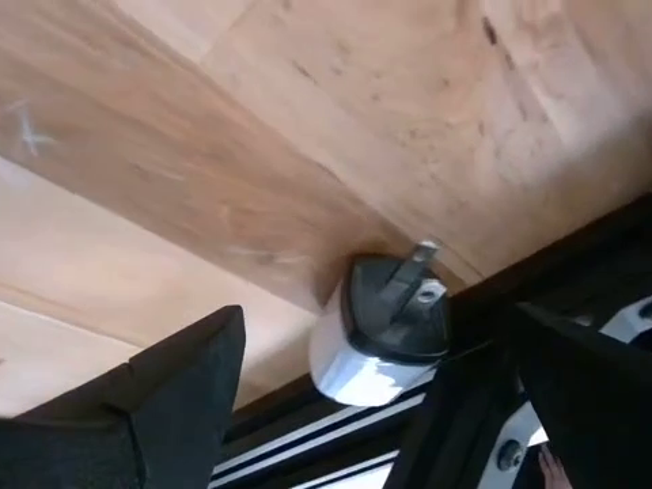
Work out how far pixel column 243, row 283 is from the camera's viewpoint.
A) 4 centimetres
B) 6 centimetres
C) 9 centimetres
D) 14 centimetres

D)

Work out how far pixel column 117, row 150 is from the camera's viewpoint.
A) 5 centimetres
B) 10 centimetres
C) 21 centimetres

B)

Work out how far pixel column 303, row 462 is from the camera's viewpoint.
A) 19 centimetres
B) 41 centimetres

A)

Work out how far pixel column 534, row 348 is from the camera's viewpoint.
A) 9 centimetres
B) 5 centimetres

A)

Work out how far pixel column 334, row 344 is from the camera's viewpoint.
A) 44 centimetres
B) 12 centimetres
C) 23 centimetres
D) 6 centimetres

B)

Work out how far pixel column 0, row 31 is from the camera's viewpoint.
A) 11 centimetres
B) 8 centimetres

B)

What is the direct line distance between pixel column 303, row 462 and pixel column 334, row 344?
A) 14 centimetres
B) 10 centimetres

B)

